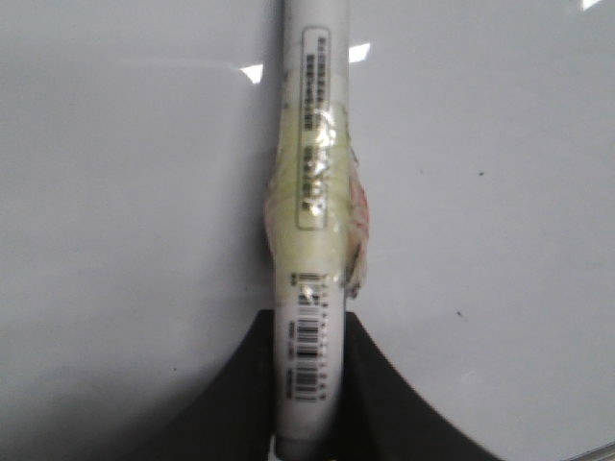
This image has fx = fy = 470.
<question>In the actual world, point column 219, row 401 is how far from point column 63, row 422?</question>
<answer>Around 7.9 centimetres</answer>
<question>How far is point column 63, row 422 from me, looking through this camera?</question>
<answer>Around 12.9 centimetres</answer>
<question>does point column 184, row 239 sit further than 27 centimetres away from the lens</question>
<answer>No</answer>
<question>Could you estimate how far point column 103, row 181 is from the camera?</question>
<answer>Around 11.8 centimetres</answer>
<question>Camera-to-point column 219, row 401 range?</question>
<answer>Around 7.5 centimetres</answer>
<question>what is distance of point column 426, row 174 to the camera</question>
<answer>Around 13.6 centimetres</answer>
